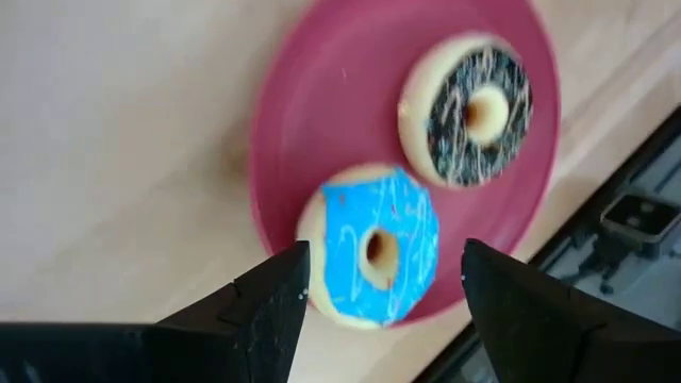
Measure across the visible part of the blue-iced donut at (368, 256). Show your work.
Actual size ≈ 8.0 cm
Opposite edges: (368, 165), (368, 328)
Size in pixels = 328 - 165 = 163 px
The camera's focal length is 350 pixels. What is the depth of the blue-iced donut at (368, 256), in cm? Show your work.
Distance = focal length · actual size / size in pixels = 350 · 8.0 / 163 = 17.2 cm
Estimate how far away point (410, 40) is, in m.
0.183
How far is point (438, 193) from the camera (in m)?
0.216
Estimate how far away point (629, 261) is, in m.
0.271
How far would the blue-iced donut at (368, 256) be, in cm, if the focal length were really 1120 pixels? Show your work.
Distance = focal length · actual size / size in pixels = 1120 · 8.0 / 163 = 55.0 cm
